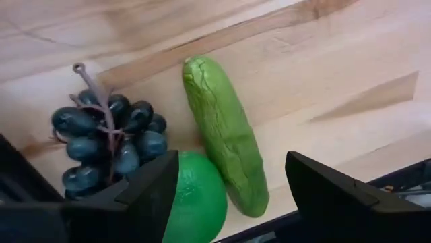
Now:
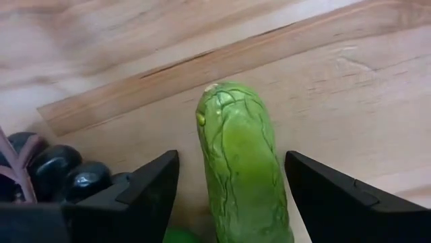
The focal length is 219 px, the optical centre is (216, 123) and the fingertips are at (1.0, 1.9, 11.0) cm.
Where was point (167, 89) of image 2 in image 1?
[180, 58]
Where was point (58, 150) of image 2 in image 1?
[116, 97]
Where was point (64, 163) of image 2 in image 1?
[121, 105]
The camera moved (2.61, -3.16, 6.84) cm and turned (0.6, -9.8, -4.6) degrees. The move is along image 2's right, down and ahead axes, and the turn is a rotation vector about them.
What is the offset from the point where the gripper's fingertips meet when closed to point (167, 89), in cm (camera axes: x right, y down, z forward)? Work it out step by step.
Match in image 1: (180, 58)
Lens distortion: small
Corrected for the turn = (180, 58) rotated by (-0.6, 9.8, 4.6) degrees = (223, 60)
Parallax in x = 223 - 167 = 56 px
Pixels from centre = 223 - 216 = 7 px
Depth = (focal length * move right - pixels from centre * move ahead) / parallax = (219 * 2.61 - 7 * 6.84) / 56 = (571.59 - 47.88) / 56 = 523.71 / 56 = 9.4 cm
Right of the camera = (x - centre x) * depth / focal length = (167 - 216) * 9.4 / 219 = -2.1 cm
Down from the camera = (y - centre y) * depth / focal length = (89 - 123) * 9.4 / 219 = -1.5 cm
From the fingertips = (right, down, depth) - fingertips = (-2.1, -1.5, 9.4) - (1.0, 1.9, 11.0) = (-3.1, -3.4, -1.6) cm
Between the fingers? no
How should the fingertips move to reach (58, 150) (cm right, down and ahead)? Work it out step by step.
Match in image 1: (116, 97)
Lens distortion: small
Corrected for the turn = (116, 97) rotated by (-0.6, 9.8, 4.6) degrees = (161, 95)
Parallax in x = 161 - 58 = 103 px
Pixels from centre = 161 - 216 = -55 px
Depth = (focal length * move right - pixels from centre * move ahead) / parallax = (219 * 2.61 - (-55) * 6.84) / 103 = (571.59 - (-376.2)) / 103 = 947.79 / 103 = 9.2 cm
Right of the camera: about -6.8 cm
Down from the camera: about 1.2 cm
From the fingertips = (right, down, depth) - fingertips = (-6.8, 1.2, 9.2) - (1.0, 1.9, 11.0) = (-7.8, -0.7, -1.8) cm
Between the fingers? no
